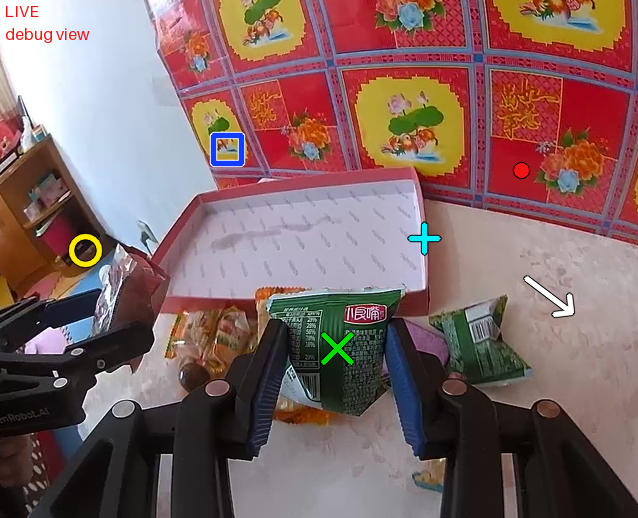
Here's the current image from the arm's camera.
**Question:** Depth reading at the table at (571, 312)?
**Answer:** 7.5 in.

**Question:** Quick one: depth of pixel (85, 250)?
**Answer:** 60.1 in.

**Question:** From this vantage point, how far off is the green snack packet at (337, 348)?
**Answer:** 4.4 in.

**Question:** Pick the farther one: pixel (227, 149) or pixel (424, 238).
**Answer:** Pixel (227, 149).

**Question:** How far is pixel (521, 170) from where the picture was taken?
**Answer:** 9.9 in.

